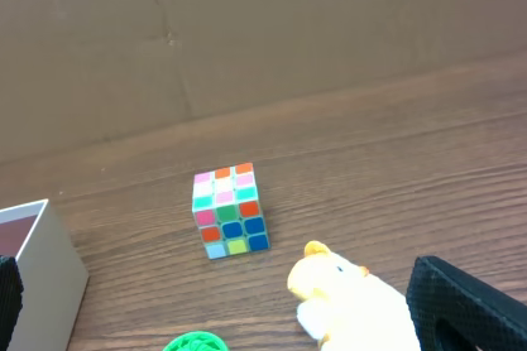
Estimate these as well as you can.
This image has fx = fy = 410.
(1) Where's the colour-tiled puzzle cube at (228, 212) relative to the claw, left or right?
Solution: For alignment with the colour-tiled puzzle cube at (228, 212), the direction of travel is right.
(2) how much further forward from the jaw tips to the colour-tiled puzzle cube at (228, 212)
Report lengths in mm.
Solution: In the pointing direction, the distance still to close between the jaws and the colour-tiled puzzle cube at (228, 212) is 209mm.
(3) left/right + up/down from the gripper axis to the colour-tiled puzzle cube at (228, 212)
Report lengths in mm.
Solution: The sideways and vertical offset from the gripper's axis to the colour-tiled puzzle cube at (228, 212) is 15mm to the right and 133mm down.
